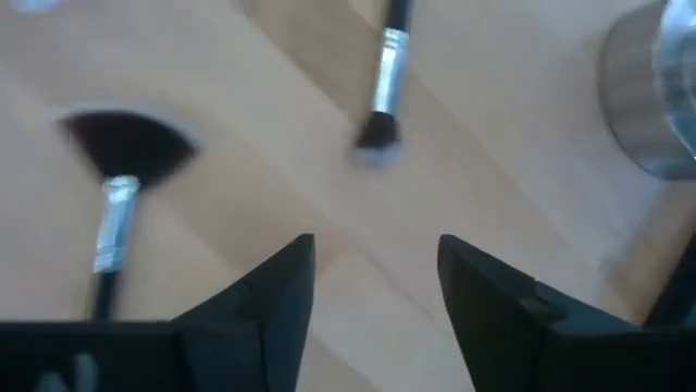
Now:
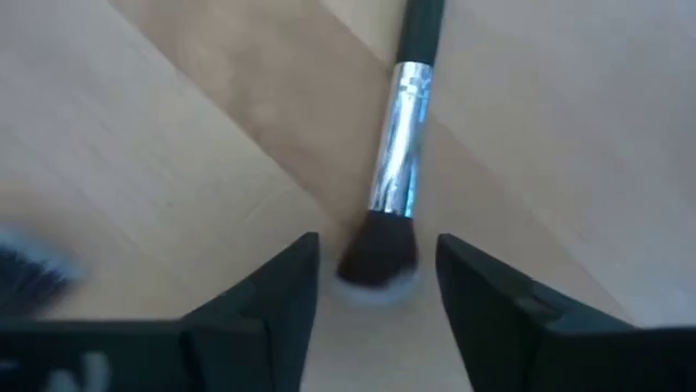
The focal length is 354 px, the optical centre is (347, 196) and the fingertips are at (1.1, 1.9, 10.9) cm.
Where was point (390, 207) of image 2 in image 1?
[384, 108]
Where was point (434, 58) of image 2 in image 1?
[409, 29]
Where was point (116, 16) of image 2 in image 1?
out of view
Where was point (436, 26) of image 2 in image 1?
[409, 11]
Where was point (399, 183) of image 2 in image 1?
[388, 96]
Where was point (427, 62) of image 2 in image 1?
[404, 31]
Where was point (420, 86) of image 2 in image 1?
[400, 44]
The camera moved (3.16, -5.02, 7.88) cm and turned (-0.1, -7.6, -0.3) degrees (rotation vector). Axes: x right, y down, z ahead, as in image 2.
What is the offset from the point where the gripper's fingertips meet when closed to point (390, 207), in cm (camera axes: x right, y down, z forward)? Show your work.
Match in image 1: (384, 108)
Lens distortion: small
Corrected for the turn = (384, 108) rotated by (0.1, 7.6, 0.3) degrees = (433, 106)
Disparity in y = 106 - 207 = -101 px
Pixels from centre = 106 - 196 = -90 px
Depth = (focal length * move down - pixels from centre * move ahead) / disparity = (354 * (-5.02) - (-90) * 7.88) / (-101) = (-1777.08 - (-709.2)) / (-101) = -1067.88 / (-101) = 10.6 cm
Right of the camera = (x - centre x) * depth / focal length = (390 - 347) * 10.6 / 354 = 1.3 cm
Down from the camera = (y - centre y) * depth / focal length = (207 - 196) * 10.6 / 354 = 0.3 cm
Offset = (right, down, depth) - fingertips = (1.3, 0.3, 10.6) - (1.1, 1.9, 10.9) = (0.2, -1.6, -0.3) cm
Would closing now pinch that exact spot? maybe
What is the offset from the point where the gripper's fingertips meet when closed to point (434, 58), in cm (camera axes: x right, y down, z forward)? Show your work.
Match in image 1: (409, 29)
Lens distortion: small
Corrected for the turn = (409, 29) rotated by (0.1, 7.6, 0.3) degrees = (460, 23)
Disparity in y = 23 - 58 = -35 px
Pixels from centre = 23 - 196 = -173 px
Depth = (focal length * move down - pixels from centre * move ahead) / disparity = (354 * (-5.02) - (-173) * 7.88) / (-35) = (-1777.08 - (-1363.24)) / (-35) = -413.84 / (-35) = 11.8 cm
Right of the camera = (x - centre x) * depth / focal length = (434 - 347) * 11.8 / 354 = 2.9 cm
Down from the camera = (y - centre y) * depth / focal length = (58 - 196) * 11.8 / 354 = -4.6 cm
Offset = (right, down, depth) - fingertips = (2.9, -4.6, 11.8) - (1.1, 1.9, 10.9) = (1.8, -6.5, 0.9) cm
Would closing now pinch that exact spot? no
